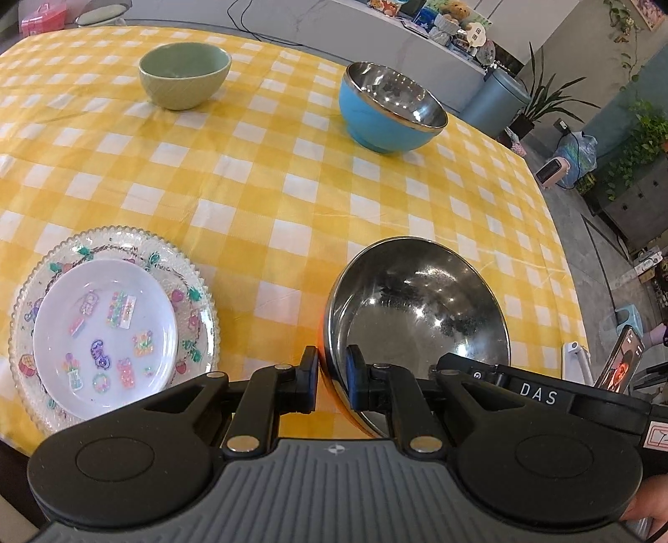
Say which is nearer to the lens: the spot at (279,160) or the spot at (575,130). The spot at (279,160)
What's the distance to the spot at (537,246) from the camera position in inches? About 16 in
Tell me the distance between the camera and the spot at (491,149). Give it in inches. About 19 in
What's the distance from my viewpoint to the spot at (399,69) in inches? About 53 in
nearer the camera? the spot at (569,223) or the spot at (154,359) The spot at (154,359)
